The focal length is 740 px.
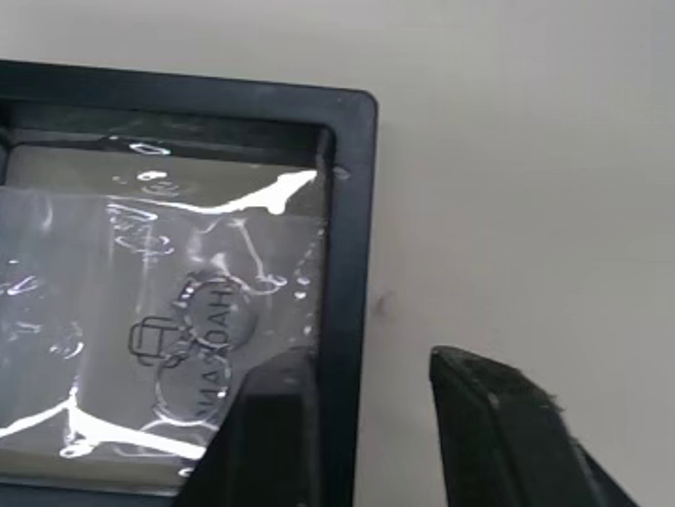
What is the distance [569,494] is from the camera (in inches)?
2.58

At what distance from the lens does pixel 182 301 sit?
10.8 centimetres

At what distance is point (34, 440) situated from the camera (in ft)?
0.34

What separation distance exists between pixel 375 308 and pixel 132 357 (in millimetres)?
38

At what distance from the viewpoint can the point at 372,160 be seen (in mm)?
108

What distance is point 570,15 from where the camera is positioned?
0.446 feet

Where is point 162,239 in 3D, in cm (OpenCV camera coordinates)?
(-2.6, -0.2, 11.1)

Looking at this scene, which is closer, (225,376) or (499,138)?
(225,376)

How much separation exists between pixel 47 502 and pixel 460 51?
9.7 centimetres

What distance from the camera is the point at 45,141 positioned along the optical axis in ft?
0.37

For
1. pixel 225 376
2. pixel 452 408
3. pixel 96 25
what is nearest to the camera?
pixel 452 408

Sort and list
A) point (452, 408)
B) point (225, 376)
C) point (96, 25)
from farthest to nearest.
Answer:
point (96, 25) > point (225, 376) > point (452, 408)

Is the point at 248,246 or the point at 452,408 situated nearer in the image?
the point at 452,408

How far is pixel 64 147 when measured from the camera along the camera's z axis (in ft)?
0.38

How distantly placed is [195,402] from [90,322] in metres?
0.02

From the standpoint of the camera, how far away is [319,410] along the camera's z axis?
0.327 ft

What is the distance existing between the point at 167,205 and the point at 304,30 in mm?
41

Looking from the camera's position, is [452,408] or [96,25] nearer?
[452,408]

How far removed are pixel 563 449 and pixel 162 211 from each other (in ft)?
0.22

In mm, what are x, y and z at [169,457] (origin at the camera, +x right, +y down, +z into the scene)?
(-24, 29, 103)

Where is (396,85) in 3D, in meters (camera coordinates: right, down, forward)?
(0.010, -0.028, 0.129)

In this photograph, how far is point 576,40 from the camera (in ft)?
0.44

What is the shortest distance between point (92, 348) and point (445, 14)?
8.2 centimetres
